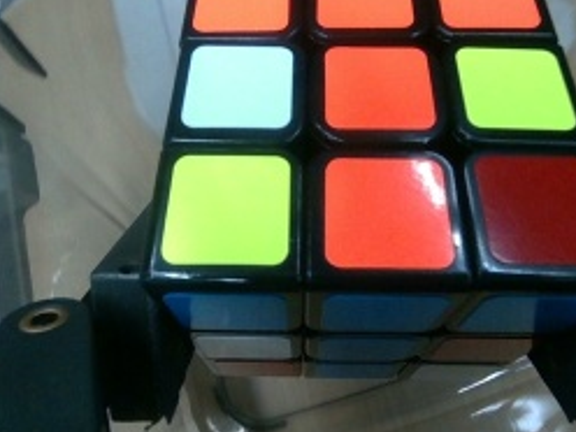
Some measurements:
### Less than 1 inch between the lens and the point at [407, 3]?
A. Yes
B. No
B

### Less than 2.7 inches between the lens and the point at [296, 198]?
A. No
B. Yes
B

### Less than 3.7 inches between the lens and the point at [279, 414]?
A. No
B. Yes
A

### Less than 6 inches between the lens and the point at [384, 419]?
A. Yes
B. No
B

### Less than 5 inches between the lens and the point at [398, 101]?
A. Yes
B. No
A

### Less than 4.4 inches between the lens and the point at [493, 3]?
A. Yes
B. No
A

